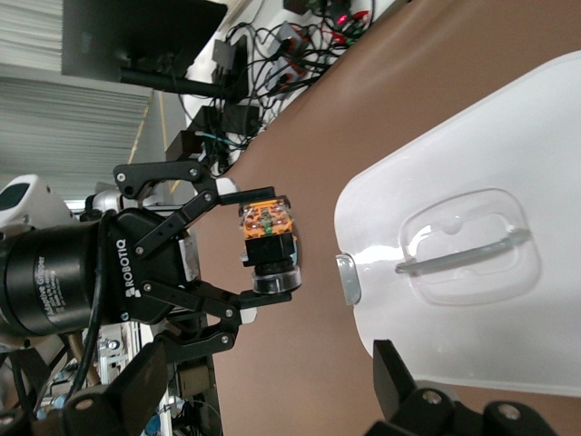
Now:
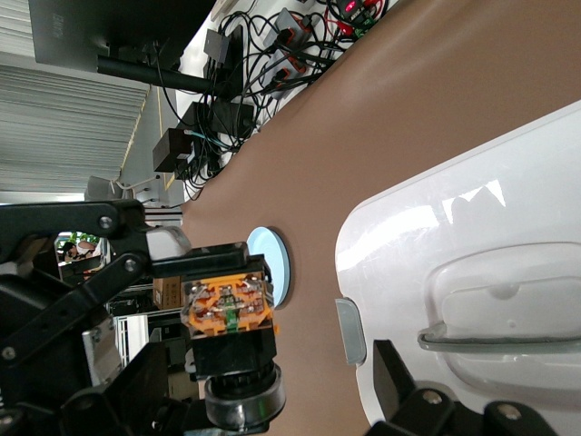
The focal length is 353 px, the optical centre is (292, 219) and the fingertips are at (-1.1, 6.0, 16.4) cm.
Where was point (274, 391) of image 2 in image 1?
[294, 274]
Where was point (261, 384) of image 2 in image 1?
[286, 268]
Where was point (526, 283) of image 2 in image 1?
[466, 221]
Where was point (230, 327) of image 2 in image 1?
[268, 232]
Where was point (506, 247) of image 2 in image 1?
[454, 198]
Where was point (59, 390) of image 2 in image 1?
[166, 276]
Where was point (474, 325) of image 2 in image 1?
[434, 255]
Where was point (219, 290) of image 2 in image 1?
[260, 210]
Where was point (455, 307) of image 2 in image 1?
[421, 245]
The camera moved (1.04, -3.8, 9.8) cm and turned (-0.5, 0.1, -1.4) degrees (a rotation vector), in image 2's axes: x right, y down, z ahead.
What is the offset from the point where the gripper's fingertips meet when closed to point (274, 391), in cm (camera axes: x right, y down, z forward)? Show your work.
Same point in image 1: (294, 274)
Lens distortion: small
With the camera's turn undone = (294, 274) rotated by (0.5, -0.1, 1.4) degrees = (292, 271)
Parallax in y = 271 - 391 = -120 px
Pixels from centre = 271 - 219 = 52 px
Depth = (focal length · move down - pixels from centre · move ahead) / parallax = (353 · (-3.8) - 52 · 9.8) / (-120) = (-1341.4 - 509.6) / (-120) = -1851 / (-120) = 15.4 cm
Right of the camera = (x - centre x) · depth / focal length = (274 - 292) · 15.4 / 353 = -0.8 cm
Down from the camera = (y - centre y) · depth / focal length = (391 - 219) · 15.4 / 353 = 7.5 cm
From the fingertips = (right, down, depth) - fingertips = (-0.8, 7.5, 15.4) - (-1.1, 6.0, 16.4) = (0.3, 1.5, -1.0) cm
Would the fingertips close on that exact spot? maybe
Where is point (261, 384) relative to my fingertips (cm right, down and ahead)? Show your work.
Same point in image 1: (286, 268)
Lens distortion: small
With the camera's turn undone = (286, 268) rotated by (0.5, -0.1, 1.4) degrees = (284, 265)
Parallax in y = 265 - 384 = -119 px
Pixels from centre = 265 - 219 = 46 px
Depth = (focal length · move down - pixels from centre · move ahead) / parallax = (353 · (-3.8) - 46 · 9.8) / (-119) = (-1341.4 - 450.8) / (-119) = -1792.2 / (-119) = 15.1 cm
Right of the camera = (x - centre x) · depth / focal length = (261 - 292) · 15.1 / 353 = -1.3 cm
Down from the camera = (y - centre y) · depth / focal length = (384 - 219) · 15.1 / 353 = 7.1 cm
From the fingertips = (right, down, depth) - fingertips = (-1.3, 7.1, 15.1) - (-1.1, 6.0, 16.4) = (-0.2, 1.1, -1.3) cm
Would the fingertips close on that exact spot? yes
